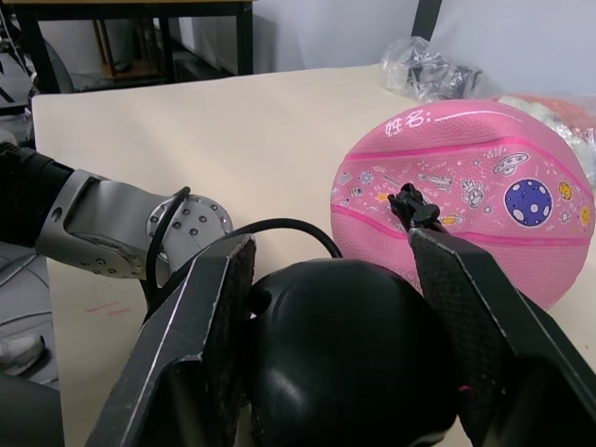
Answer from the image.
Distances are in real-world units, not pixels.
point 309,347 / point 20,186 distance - 0.230 m
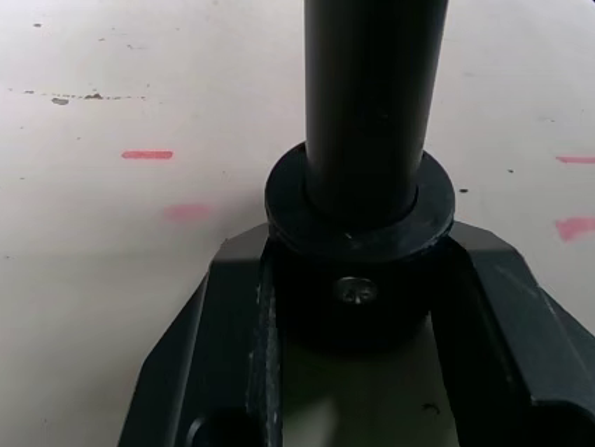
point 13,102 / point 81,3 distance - 0.050 m
